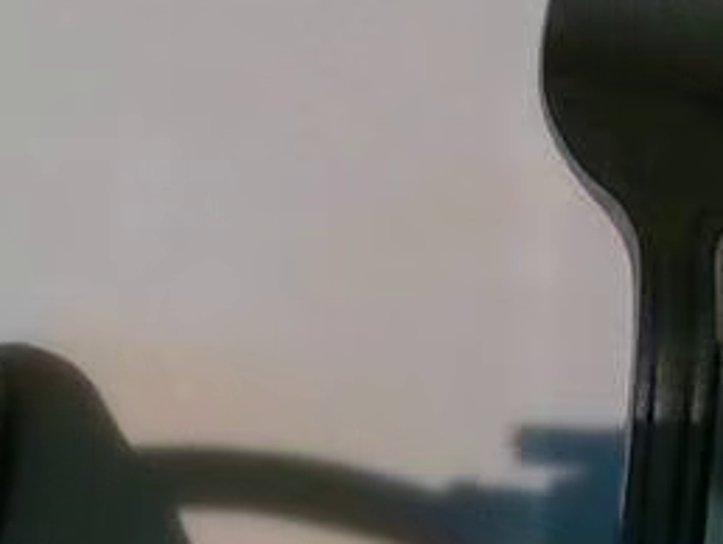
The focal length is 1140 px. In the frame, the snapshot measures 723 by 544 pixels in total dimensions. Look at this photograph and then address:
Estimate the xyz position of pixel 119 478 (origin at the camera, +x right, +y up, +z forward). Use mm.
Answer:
(-22, -19, 101)

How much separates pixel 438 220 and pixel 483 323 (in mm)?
11

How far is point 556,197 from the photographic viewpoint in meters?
0.111

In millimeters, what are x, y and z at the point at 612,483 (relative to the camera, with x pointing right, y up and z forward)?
(23, -19, 104)

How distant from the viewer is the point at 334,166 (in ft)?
0.363

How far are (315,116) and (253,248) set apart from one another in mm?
15

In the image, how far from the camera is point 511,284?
10.8 cm

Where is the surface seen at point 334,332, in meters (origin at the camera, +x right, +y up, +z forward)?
(-0.003, -0.006, 0.106)

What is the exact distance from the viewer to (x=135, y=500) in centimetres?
10.0

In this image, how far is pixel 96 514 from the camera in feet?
0.327

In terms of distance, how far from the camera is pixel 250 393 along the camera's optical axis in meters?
0.104

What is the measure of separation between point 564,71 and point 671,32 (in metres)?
0.011

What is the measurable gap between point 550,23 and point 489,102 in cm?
1.0

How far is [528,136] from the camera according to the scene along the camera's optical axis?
11.3 centimetres

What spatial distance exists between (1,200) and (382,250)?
0.122 ft

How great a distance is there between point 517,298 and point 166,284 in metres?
0.033

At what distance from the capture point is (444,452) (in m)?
0.103

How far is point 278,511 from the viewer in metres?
0.101
